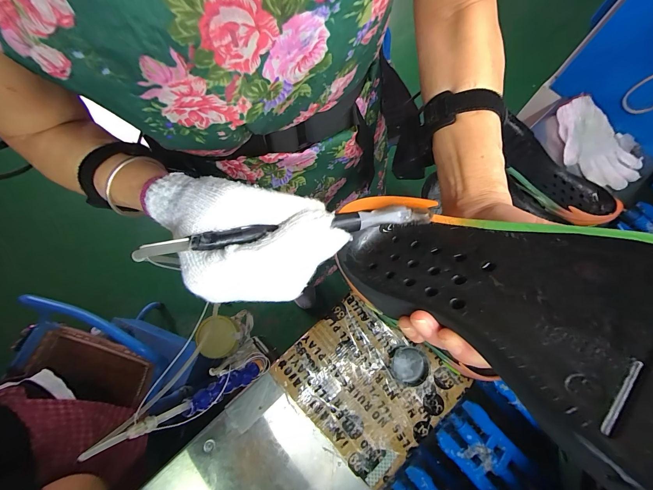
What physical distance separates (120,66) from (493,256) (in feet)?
0.77

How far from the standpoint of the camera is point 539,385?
0.422 feet

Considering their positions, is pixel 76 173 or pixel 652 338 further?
pixel 76 173

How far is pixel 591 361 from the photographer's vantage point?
128 millimetres

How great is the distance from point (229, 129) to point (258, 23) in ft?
0.21

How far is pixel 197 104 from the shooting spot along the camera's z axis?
0.17 meters

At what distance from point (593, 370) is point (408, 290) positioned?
3.92 inches

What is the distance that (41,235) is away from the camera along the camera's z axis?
3.476 feet

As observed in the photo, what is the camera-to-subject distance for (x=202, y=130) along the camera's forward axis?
19.3 centimetres

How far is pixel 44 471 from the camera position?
47.4 centimetres

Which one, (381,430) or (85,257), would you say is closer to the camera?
(381,430)

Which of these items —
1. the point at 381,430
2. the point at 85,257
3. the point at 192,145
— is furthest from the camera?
the point at 85,257

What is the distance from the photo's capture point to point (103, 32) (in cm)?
13.3

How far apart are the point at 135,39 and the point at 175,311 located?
130.4 centimetres

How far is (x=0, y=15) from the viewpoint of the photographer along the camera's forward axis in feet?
0.40

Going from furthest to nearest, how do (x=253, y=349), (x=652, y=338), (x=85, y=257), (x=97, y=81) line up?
(x=85, y=257)
(x=253, y=349)
(x=97, y=81)
(x=652, y=338)

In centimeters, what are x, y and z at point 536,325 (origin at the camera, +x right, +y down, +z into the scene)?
(10.7, 4.1, 14.9)

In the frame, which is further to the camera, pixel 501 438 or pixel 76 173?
pixel 501 438

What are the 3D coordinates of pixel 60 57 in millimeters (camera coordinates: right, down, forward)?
(-125, -87, 137)

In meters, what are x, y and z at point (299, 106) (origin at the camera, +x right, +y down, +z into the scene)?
(-0.022, -0.111, 0.233)

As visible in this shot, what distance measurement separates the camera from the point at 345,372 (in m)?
0.49

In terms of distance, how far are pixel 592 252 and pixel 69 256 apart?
4.666ft

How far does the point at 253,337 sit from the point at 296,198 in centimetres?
45.1
